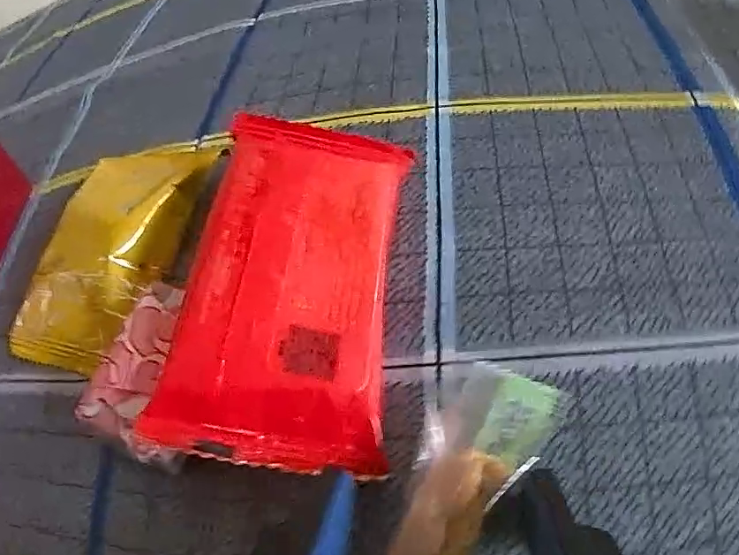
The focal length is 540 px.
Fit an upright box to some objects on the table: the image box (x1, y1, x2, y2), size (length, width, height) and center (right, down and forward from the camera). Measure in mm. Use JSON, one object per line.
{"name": "red snack packet", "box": [135, 113, 414, 477], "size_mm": [106, 51, 33], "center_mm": [-20, 0, 149]}

